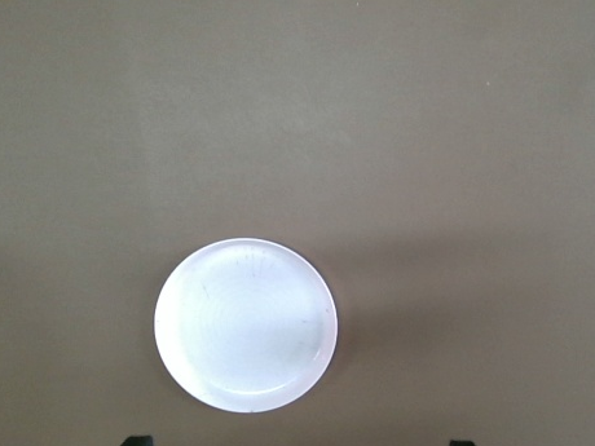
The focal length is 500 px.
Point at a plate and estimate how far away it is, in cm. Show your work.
Pixel: (246, 312)
Edge pixels: (154, 325), (336, 325)
Span in the image = 336 - 154 = 182 px
Physical span ≈ 18.6 cm
Depth = focal length · physical span / span in the image = 500 · 18.6 / 182 = 51.1 cm
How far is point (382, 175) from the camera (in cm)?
51.0
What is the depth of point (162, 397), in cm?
53.7
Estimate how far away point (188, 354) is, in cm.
52.4
